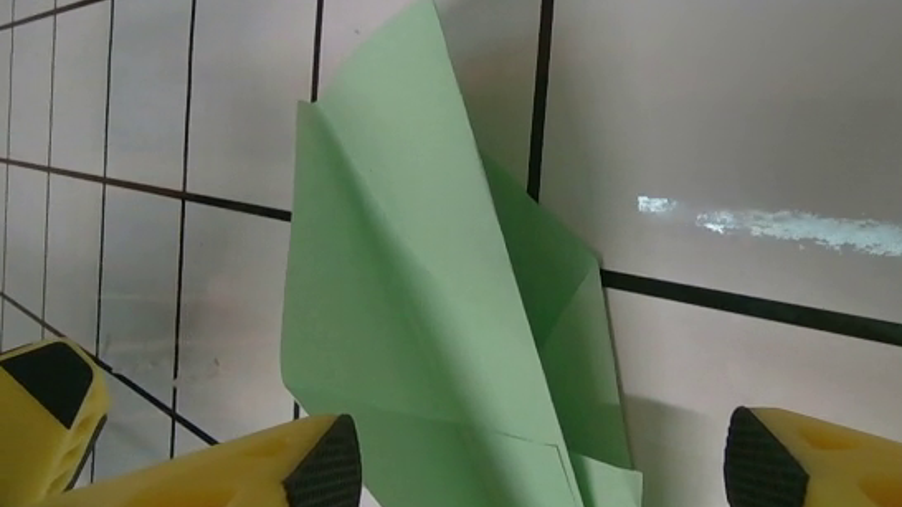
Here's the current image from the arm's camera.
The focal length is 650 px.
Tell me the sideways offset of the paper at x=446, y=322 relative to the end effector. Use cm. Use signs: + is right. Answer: -2.2
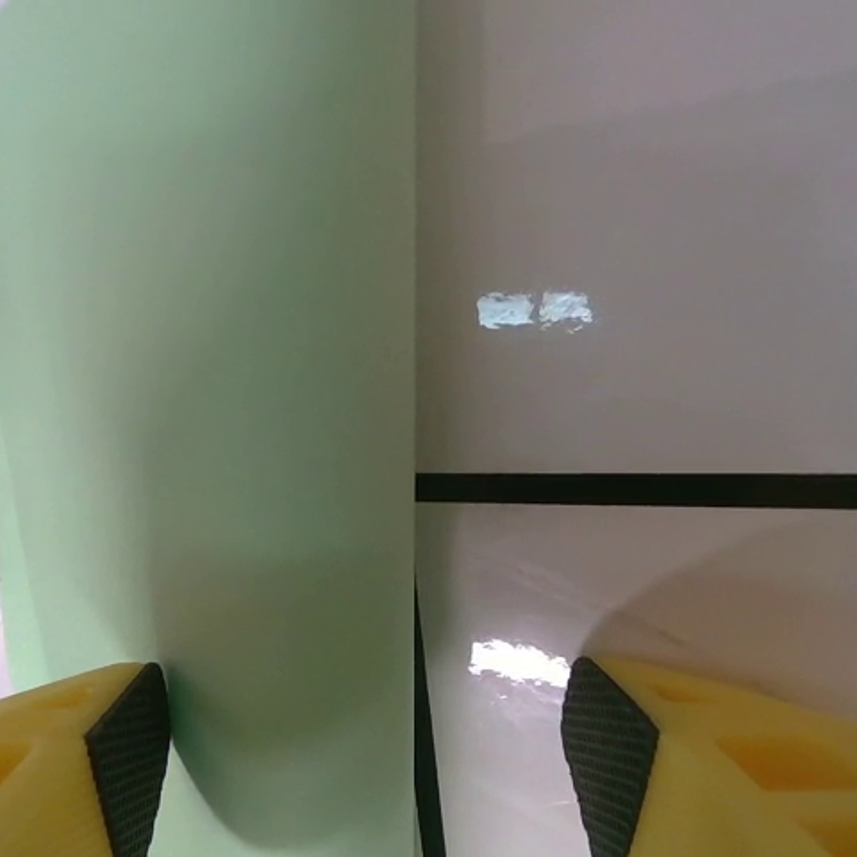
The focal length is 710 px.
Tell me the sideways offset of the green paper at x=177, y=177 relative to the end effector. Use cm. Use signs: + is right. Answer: -2.7
